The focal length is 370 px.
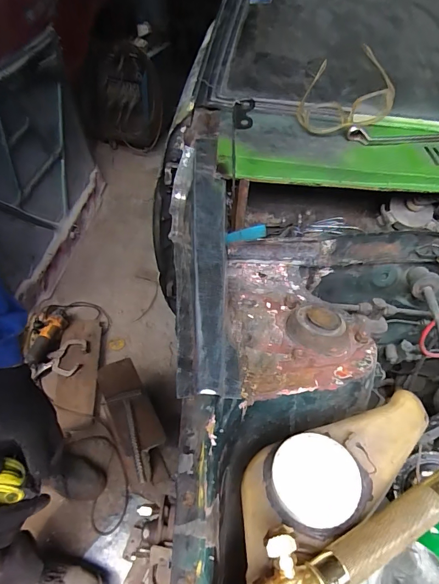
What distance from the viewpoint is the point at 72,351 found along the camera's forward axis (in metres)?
1.519

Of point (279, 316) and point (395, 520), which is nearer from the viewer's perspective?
point (395, 520)

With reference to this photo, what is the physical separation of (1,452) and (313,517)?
15.78 inches

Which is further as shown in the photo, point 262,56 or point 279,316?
point 262,56

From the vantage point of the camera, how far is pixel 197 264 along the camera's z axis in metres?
0.472

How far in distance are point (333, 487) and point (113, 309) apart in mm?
1580

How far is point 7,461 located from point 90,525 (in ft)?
2.935

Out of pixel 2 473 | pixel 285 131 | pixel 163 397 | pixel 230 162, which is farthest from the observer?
pixel 163 397

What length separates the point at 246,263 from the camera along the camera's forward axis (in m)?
0.578

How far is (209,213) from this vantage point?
1.759 ft

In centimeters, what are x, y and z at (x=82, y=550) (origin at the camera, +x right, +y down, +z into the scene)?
(-41.1, 77.3, 111.6)

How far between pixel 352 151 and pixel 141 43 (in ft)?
7.122

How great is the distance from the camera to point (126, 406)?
1132mm

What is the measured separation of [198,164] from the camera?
651 mm

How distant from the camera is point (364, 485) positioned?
311mm

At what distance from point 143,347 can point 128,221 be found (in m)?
1.149

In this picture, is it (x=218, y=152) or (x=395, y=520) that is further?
(x=218, y=152)

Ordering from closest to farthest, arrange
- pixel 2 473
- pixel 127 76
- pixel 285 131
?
pixel 2 473, pixel 285 131, pixel 127 76

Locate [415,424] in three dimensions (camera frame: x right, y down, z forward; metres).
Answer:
(0.180, 0.122, 0.342)

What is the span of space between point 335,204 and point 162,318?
3.694 feet

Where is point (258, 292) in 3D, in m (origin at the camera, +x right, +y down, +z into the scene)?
(0.053, 0.000, 0.512)

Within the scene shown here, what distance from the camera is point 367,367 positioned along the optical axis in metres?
0.416

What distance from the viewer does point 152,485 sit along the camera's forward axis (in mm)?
1253
